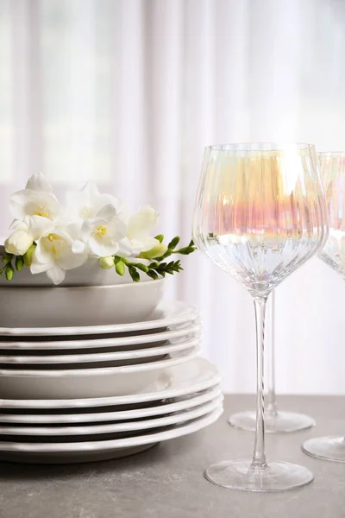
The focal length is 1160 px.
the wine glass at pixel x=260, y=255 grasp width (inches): 2.9
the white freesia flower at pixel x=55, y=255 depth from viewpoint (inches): 30.6
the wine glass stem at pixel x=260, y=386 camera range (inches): 31.1
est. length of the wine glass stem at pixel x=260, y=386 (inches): 4.6
